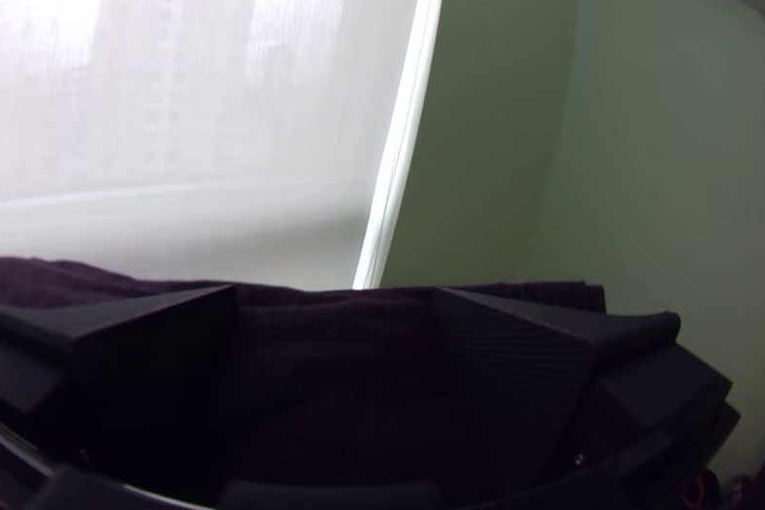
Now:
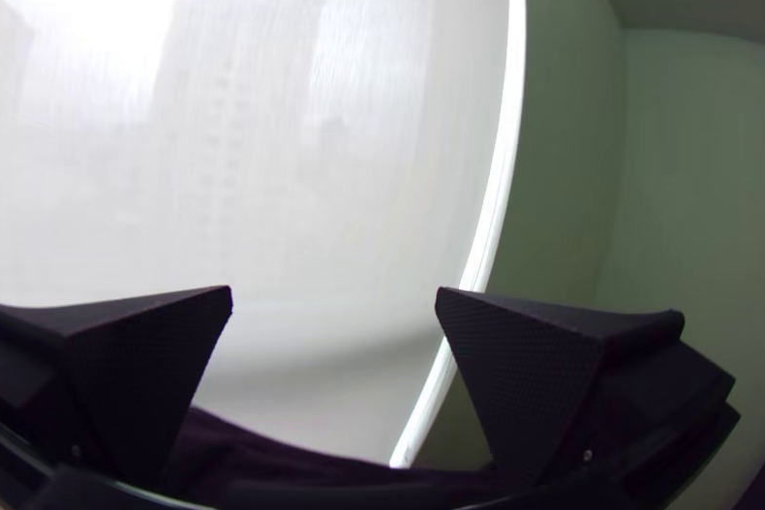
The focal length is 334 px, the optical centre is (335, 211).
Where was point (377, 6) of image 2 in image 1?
out of view
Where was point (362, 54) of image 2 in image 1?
out of view
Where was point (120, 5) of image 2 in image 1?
out of view
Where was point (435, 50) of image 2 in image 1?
out of view
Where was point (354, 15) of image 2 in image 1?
out of view
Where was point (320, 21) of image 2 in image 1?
out of view
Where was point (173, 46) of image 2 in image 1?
out of view
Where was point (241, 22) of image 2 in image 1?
out of view
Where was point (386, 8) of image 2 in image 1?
out of view
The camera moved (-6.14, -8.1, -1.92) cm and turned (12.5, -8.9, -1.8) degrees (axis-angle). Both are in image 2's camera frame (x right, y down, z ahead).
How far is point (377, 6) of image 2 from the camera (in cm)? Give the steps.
In image 1: out of view, so can't triangulate
Depth ≈ 35.2 cm
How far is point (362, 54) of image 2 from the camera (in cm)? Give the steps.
In image 1: out of view, so can't triangulate
Depth ≈ 36.1 cm
